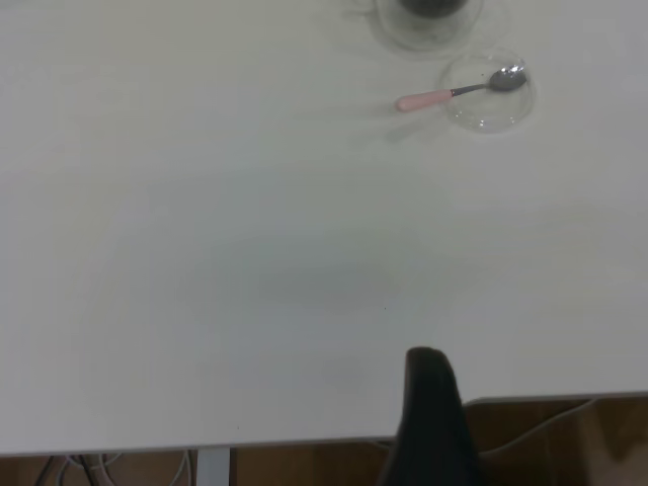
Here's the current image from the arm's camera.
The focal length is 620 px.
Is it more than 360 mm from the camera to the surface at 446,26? yes
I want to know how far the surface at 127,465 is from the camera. approx. 118.0 cm
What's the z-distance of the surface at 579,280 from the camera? approx. 50.2 cm
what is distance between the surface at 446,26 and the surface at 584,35 approx. 13.5 cm
